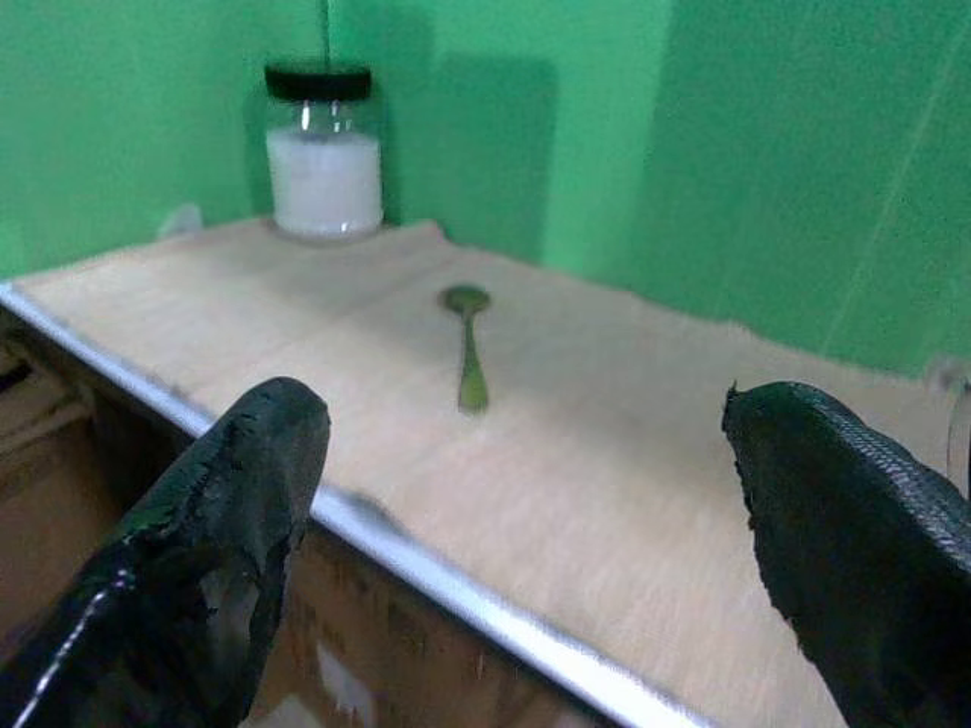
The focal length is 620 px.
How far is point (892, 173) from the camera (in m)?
0.377
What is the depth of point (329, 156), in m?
0.557
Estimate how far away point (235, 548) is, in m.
0.069
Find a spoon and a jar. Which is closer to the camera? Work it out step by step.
Spoon: at (463, 299), depth ≈ 49.8 cm
Jar: at (322, 143), depth ≈ 55.1 cm
Comparison: 49.8 < 55.1
Closer: spoon
